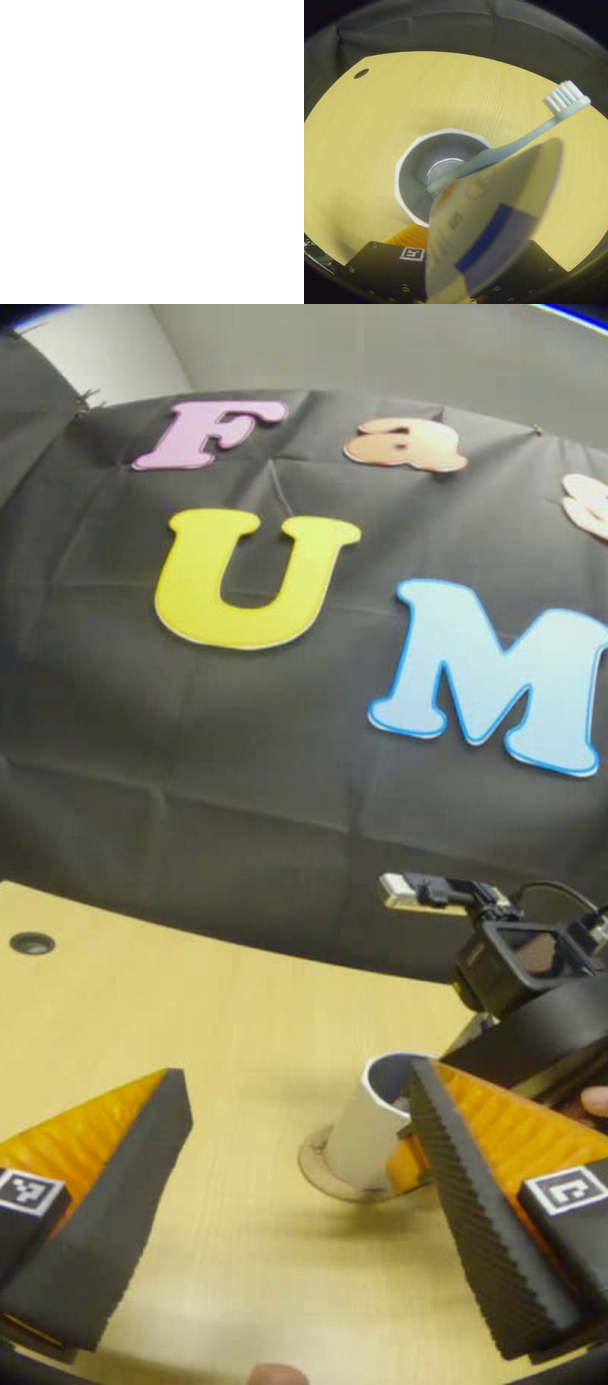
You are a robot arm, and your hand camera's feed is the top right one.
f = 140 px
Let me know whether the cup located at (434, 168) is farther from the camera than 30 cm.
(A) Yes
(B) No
(B)

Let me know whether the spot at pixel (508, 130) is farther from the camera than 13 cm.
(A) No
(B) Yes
(B)

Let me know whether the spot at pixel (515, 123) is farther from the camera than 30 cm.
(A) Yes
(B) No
(B)

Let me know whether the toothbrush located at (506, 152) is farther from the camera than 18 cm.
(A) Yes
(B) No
(B)

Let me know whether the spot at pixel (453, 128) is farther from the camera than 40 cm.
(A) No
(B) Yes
(A)

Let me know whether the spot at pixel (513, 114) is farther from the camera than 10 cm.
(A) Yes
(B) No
(A)

